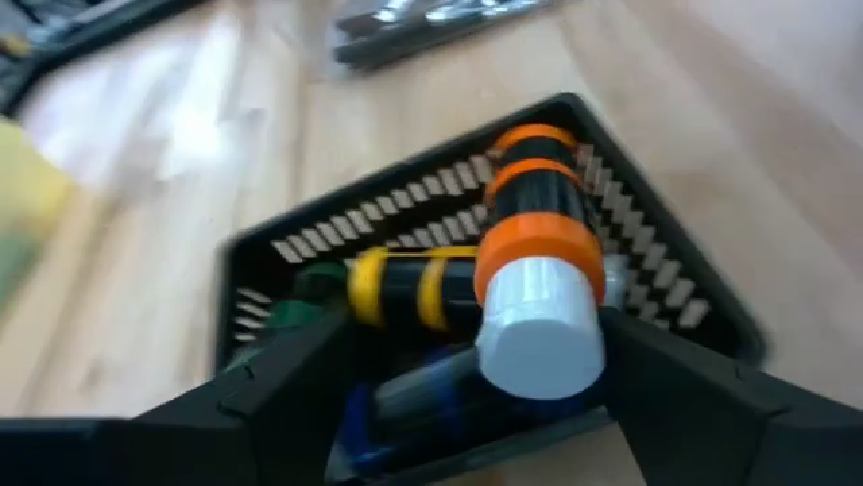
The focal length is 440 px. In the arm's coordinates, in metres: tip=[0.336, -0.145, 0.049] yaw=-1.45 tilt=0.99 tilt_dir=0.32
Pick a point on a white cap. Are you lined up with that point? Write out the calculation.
White cap: at (542, 331)
Going straight down, the gripper lands at: (476, 323)
Error right in the picture ≈ 0.017 m
Error up in the picture ≈ -0.010 m
Picture right, in the arm's axes = (cos(yaw), sin(yaw)) = (cos(-1.45), sin(-1.45)) = (0.121, -0.993)
Picture up, in the arm's axes = (-sin(yaw), cos(yaw)) = (0.993, 0.121)
Move = error right × picture right + error up × picture up = 0.017 × (0.121, -0.993) + (-0.010) × (0.993, 0.121) = (-0.008, -0.018) m
New position = tip + move = (0.336, -0.145) + (-0.008, -0.018) = (0.328, -0.163) m
Length of the move = √((-0.008)² + (-0.018)²) = 0.01970 m
Lined up (within 0.02 m)? 0.01970 < 0.02, so yes
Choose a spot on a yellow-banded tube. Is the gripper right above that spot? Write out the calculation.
Yellow-banded tube: at (405, 286)
Going straight down, the gripper lands at: (476, 323)
Error right in the picture ≈ -0.032 m
Error up in the picture ≈ 0.034 m
Picture right, in the arm's axes = (cos(yaw), sin(yaw)) = (cos(-1.45), sin(-1.45)) = (0.121, -0.993)
Picture up, in the arm's axes = (-sin(yaw), cos(yaw)) = (0.993, 0.121)
Move = error right × picture right + error up × picture up = -0.032 × (0.121, -0.993) + 0.034 × (0.993, 0.121) = (0.030, 0.036) m
New position = tip + move = (0.336, -0.145) + (0.030, 0.036) = (0.366, -0.109) m
Length of the move = √(0.030² + 0.036²) = 0.047 m
Lined up (within 0.02 m)? 0.047 ≥ 0.02, so no
